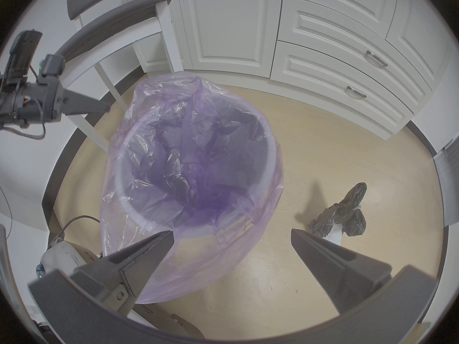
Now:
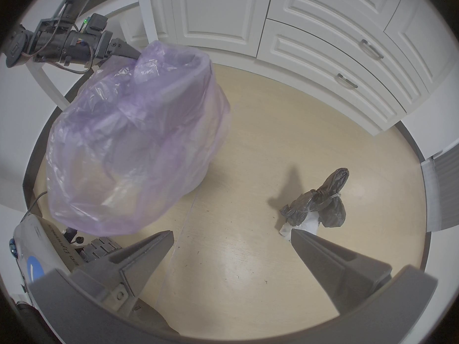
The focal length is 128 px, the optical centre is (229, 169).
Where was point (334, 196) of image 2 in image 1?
[355, 209]
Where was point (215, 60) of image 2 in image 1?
[231, 83]
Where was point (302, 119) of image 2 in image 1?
[318, 134]
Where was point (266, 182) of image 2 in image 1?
[292, 199]
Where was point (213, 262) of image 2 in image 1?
[248, 276]
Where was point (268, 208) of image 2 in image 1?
[296, 223]
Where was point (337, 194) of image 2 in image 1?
[358, 207]
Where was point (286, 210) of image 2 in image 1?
[314, 224]
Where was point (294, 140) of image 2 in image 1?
[313, 156]
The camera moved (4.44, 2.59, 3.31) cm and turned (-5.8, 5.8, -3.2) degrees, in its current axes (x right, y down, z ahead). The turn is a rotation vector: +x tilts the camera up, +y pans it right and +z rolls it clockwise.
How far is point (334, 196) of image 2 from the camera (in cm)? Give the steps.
In image 1: (355, 209)
Lens distortion: too large to triangulate
Estimated depth ≈ 18.7 cm
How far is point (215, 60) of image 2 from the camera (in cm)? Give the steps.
In image 1: (231, 83)
Lens distortion: too large to triangulate
Estimated depth ≈ 51.6 cm
